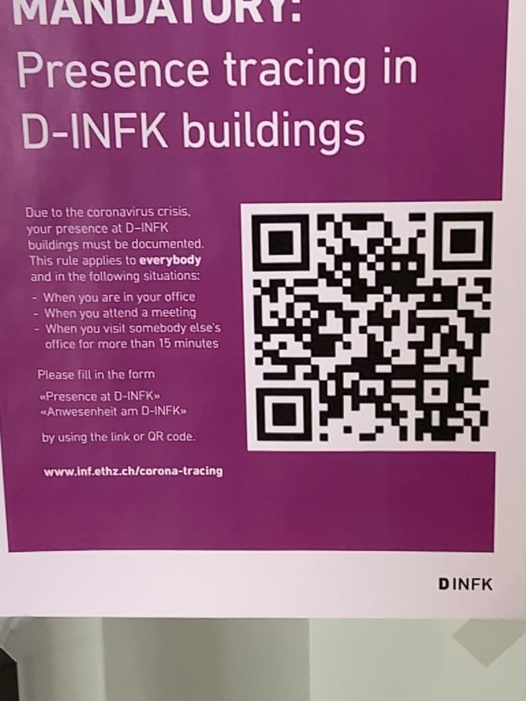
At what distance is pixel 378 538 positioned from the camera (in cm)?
45

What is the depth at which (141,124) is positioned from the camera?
40 cm

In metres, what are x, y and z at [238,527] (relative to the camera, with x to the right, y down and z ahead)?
(-0.01, 0.07, 0.44)

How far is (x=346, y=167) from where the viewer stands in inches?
15.8

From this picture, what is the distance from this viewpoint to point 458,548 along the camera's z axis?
1.46 feet

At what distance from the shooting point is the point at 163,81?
1.30 feet

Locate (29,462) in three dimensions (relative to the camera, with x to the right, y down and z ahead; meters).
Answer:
(-0.09, 0.04, 0.44)

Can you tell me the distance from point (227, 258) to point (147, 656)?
648 mm

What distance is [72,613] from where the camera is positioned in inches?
18.5

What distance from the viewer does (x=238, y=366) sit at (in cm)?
43

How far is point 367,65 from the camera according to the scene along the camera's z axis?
391 mm

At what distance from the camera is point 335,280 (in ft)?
1.36

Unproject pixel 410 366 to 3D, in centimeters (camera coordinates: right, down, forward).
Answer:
(5, 1, 42)
